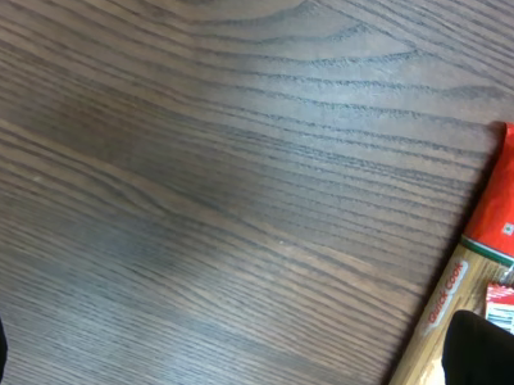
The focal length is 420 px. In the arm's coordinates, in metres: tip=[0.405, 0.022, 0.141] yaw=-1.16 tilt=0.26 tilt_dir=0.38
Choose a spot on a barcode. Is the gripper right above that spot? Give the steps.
Barcode: pixel (503, 313)
Where the gripper would land: (214, 196)
Offset right in the picture: about 0.150 m
Offset up in the picture: about -0.053 m
Picture right, in the arm's axes = (cos(yaw), sin(yaw)) = (cos(-1.16), sin(-1.16)) = (0.399, -0.917)
Picture up, in the arm's axes = (-sin(yaw), cos(yaw)) = (0.917, 0.399)
Move = offset right * picture right + offset up * picture up = 0.150 * (0.399, -0.917) + (-0.053) * (0.917, 0.399) = (0.011, -0.159) m
New position = tip + move = (0.405, 0.022) + (0.011, -0.159) = (0.416, -0.137) m
Length of the move = sqrt(0.011^2 + (-0.159)^2) = 0.159 m
Lined up (within 0.02 m)? 0.159 >= 0.02, so no
